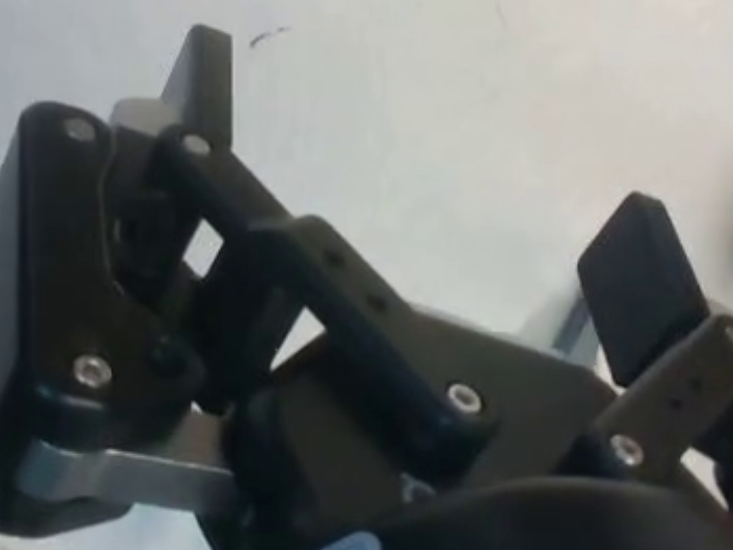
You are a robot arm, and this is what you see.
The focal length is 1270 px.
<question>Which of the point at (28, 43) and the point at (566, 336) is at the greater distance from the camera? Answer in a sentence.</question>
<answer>Of the pair the point at (28, 43) and the point at (566, 336), the one farther out is the point at (566, 336).</answer>
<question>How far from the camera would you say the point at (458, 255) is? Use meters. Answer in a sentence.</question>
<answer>Measured from the camera, the point at (458, 255) is 0.495 m away.</answer>
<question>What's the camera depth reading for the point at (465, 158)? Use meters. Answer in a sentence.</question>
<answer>Seen from the camera, the point at (465, 158) lies at a depth of 0.469 m.</answer>
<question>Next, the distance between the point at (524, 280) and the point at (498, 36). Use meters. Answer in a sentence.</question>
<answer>The estimated distance from the point at (498, 36) to the point at (524, 280) is 0.106 m.</answer>
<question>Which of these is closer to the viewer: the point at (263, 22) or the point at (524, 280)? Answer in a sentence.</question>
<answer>For the point at (263, 22) versus the point at (524, 280), closer to the camera is the point at (263, 22).</answer>
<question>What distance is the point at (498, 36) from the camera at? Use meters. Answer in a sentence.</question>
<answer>The distance between the lens and the point at (498, 36) is 0.441 m.</answer>
